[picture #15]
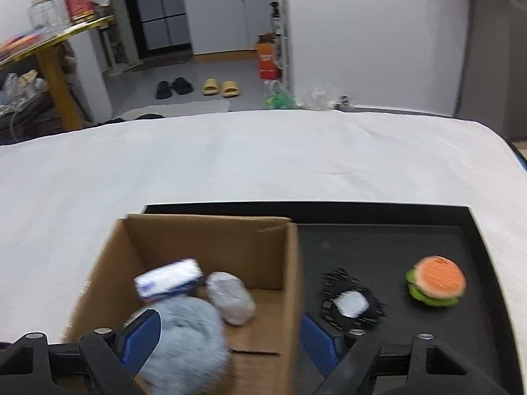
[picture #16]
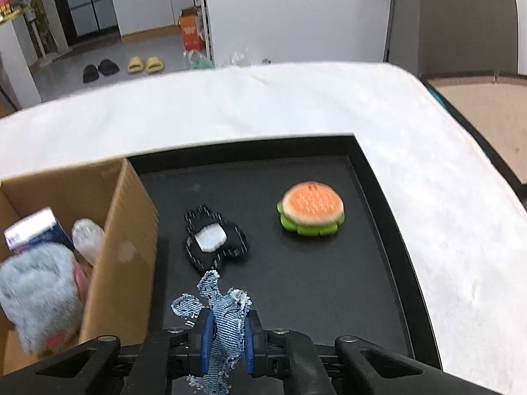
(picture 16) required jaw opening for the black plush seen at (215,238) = 0.051 metres
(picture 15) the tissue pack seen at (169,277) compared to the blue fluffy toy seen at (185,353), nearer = the blue fluffy toy
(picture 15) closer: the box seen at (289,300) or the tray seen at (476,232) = the box
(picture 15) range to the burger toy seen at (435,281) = 0.257 metres
